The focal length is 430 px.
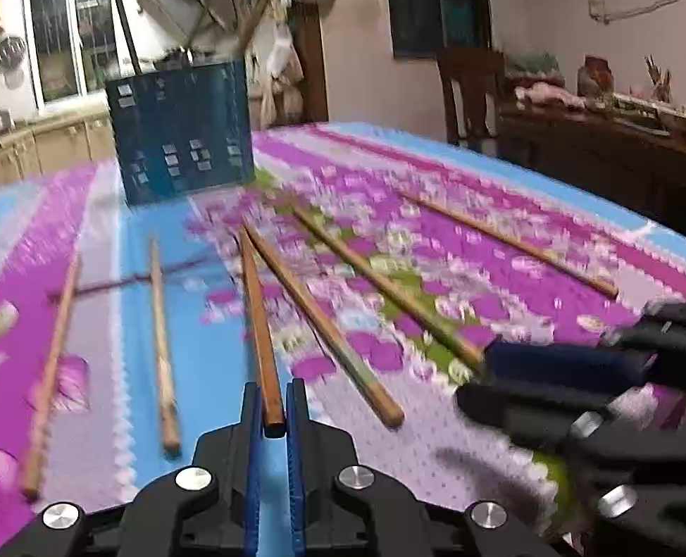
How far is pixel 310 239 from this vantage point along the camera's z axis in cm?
31.9

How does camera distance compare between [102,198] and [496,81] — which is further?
[496,81]

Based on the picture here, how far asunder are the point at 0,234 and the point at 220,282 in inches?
12.91

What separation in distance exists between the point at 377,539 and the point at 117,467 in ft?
0.38

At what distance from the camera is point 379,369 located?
7.49 inches

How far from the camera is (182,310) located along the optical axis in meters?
0.23

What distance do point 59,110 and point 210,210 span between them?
3.33 m

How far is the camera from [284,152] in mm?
606

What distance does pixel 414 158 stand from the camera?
21.97 inches

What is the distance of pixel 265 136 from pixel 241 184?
0.33m

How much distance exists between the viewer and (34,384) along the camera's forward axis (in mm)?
170

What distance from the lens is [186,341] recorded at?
0.681 ft

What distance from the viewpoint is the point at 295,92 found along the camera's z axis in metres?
1.62

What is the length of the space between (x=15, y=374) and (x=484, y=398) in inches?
8.70

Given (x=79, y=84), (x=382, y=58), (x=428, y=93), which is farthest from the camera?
(x=79, y=84)

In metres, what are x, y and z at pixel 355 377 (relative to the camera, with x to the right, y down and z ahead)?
(0.006, 0.043, 0.185)

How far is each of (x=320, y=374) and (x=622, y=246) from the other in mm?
280

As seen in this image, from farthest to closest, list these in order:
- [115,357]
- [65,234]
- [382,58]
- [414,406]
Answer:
[382,58] → [65,234] → [115,357] → [414,406]

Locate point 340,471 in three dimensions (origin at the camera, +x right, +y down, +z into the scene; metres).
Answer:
(0.001, 0.039, 0.082)

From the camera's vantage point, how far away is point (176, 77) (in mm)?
372

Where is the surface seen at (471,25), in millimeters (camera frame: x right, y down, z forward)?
(764, -1374, 2034)

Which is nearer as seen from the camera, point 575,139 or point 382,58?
point 575,139
